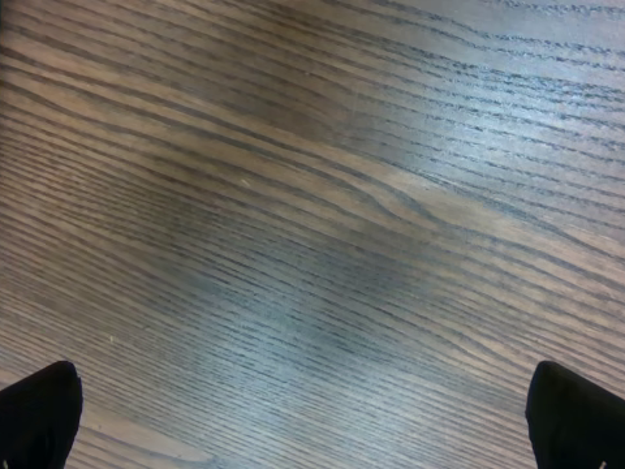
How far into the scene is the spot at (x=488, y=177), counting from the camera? I'd say 16.0 cm.
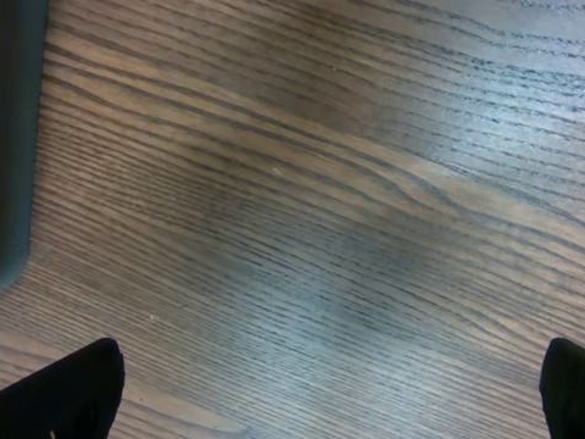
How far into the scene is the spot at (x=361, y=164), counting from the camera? I'd say 16.4 cm.
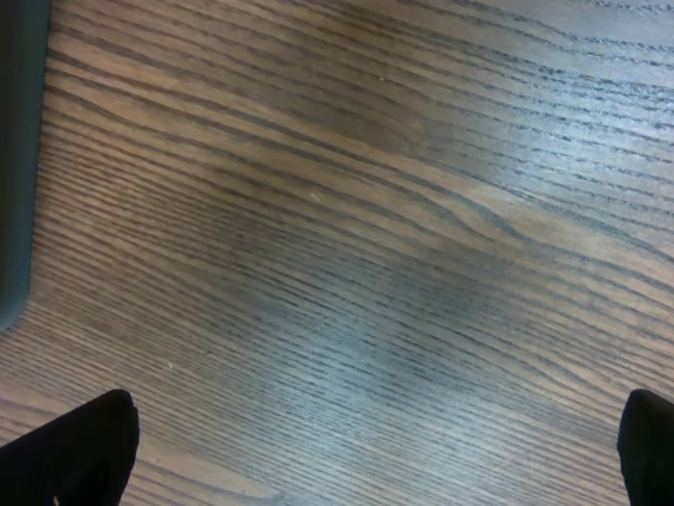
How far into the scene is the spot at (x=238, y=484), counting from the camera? I'd say 22.1 cm.
